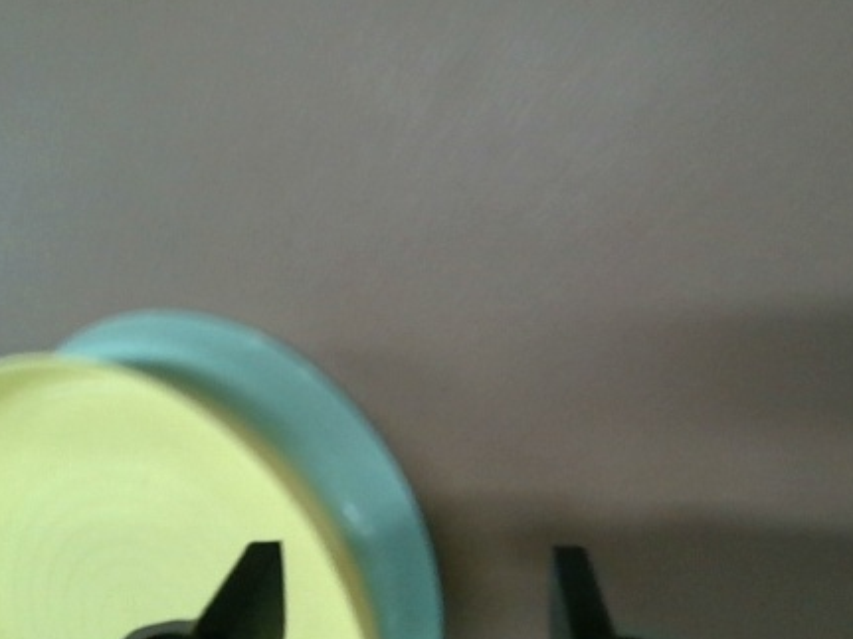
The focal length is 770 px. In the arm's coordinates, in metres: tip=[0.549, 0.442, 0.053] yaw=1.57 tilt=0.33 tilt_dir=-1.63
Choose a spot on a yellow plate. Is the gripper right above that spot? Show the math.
Yellow plate: pixel (64, 503)
Spot straight below the gripper: (496, 499)
Gap right in the image ≈ -0.149 m
Gap up in the image ≈ -0.013 m
Image right, in the arm's axes = (cos(yaw), sin(yaw)) = (cos(1.57), sin(1.57)) = (0.001, 1.000)
Image up, in the arm's axes = (-sin(yaw), cos(yaw)) = (-1.000, 0.001)
Move = gap right · image right + gap up · image up = -0.149 · (0.001, 1.000) + (-0.013) · (-1.000, 0.001) = (0.013, -0.149) m
Target = tip + move = (0.549, 0.442) + (0.013, -0.149) = (0.562, 0.293) m
Distance to move = √(0.013² + (-0.149)²) = 0.150 m
Lined up (within 0.02 m)? 0.150 ≥ 0.02, so no
